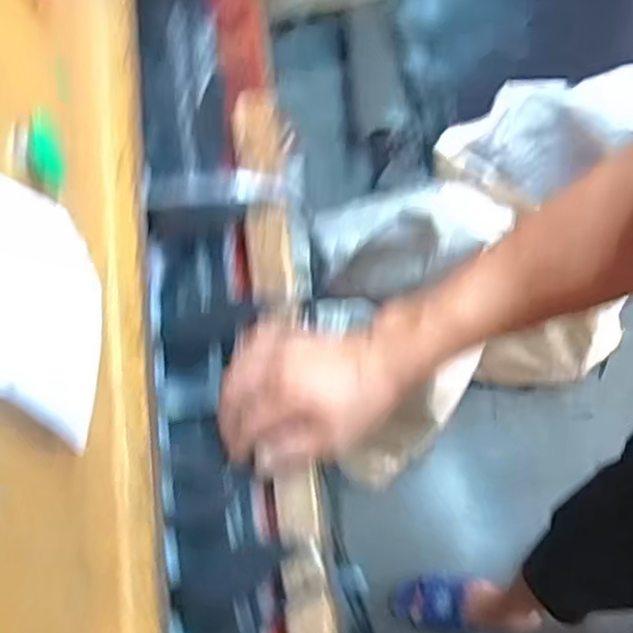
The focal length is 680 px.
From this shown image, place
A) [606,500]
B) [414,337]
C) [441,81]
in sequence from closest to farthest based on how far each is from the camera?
1. [414,337]
2. [606,500]
3. [441,81]

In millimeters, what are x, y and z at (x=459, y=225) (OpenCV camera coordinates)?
(195, -118, 939)

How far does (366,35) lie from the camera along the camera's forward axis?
5.685 ft

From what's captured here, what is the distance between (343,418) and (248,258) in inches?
7.81

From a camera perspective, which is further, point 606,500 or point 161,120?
point 606,500

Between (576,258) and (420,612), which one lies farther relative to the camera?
(420,612)

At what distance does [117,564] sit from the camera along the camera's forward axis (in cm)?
44.4

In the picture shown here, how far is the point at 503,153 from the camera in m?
1.237

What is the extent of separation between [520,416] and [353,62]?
98.3 cm

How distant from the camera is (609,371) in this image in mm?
1435

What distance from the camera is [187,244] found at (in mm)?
611

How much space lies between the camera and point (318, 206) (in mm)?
1797

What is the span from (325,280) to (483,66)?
756 millimetres

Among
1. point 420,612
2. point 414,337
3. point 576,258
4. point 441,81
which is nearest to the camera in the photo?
point 576,258

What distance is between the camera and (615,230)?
41.1cm

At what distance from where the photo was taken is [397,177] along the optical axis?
1.461 m

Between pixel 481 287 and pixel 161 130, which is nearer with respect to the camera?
pixel 481 287

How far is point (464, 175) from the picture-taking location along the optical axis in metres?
1.025

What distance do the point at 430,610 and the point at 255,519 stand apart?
86.8cm

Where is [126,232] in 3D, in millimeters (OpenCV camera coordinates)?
(-147, -62, 559)

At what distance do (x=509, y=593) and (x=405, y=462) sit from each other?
33.6 centimetres

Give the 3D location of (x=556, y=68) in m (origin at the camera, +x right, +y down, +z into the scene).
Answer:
(0.531, -0.532, 1.569)

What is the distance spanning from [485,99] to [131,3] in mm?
1026
